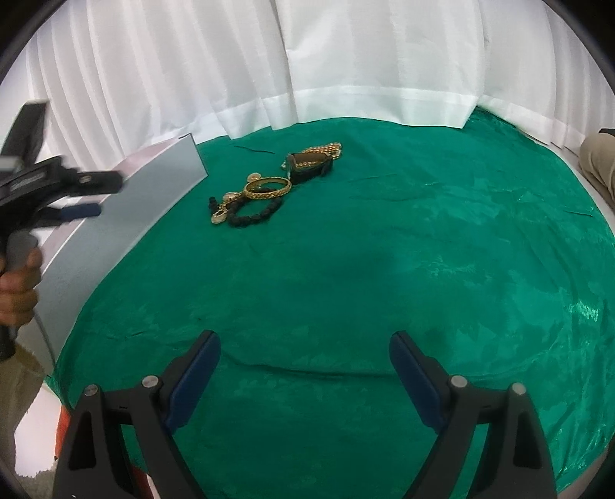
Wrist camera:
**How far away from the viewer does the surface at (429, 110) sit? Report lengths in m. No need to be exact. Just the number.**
0.38

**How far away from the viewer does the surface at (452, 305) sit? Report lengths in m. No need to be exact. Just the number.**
0.16

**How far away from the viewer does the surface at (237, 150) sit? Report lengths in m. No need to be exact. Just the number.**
0.48

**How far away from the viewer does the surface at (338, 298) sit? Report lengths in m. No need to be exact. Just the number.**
0.18

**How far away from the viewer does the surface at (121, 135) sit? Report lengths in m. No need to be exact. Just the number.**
0.52

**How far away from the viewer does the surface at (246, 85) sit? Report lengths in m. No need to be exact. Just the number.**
0.46

